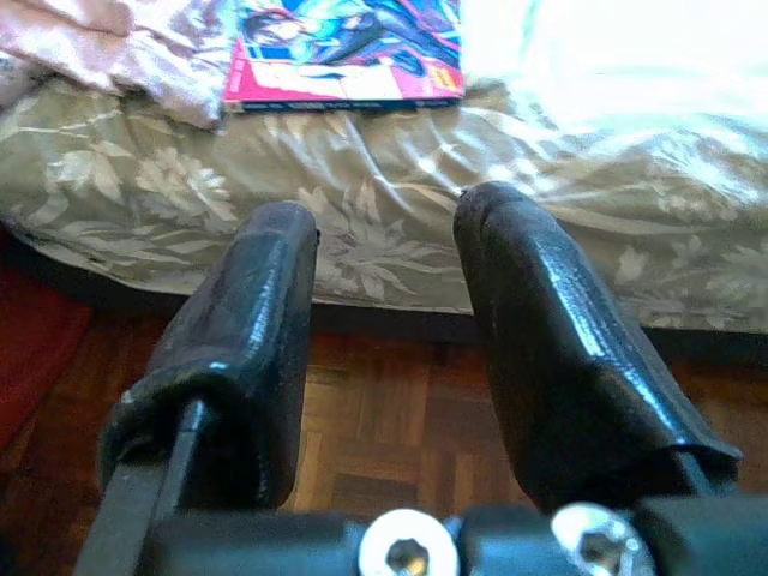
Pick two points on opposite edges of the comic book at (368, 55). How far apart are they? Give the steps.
Actual size ≈ 20.8 cm
Edge pixels: (232, 55), (460, 55)
Apparent size = 460 − 232 = 228 px
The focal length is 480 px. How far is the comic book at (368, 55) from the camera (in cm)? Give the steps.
Distance = focal length × actual size ÷ apparent size = 480 × 20.8 ÷ 228 = 43.8 cm
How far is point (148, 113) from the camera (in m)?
0.44
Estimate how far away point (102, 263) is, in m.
0.59
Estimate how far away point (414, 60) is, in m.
0.42
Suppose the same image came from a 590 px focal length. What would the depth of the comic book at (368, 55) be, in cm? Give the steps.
Distance = focal length × actual size ÷ apparent size = 590 × 20.8 ÷ 228 = 53.8 cm
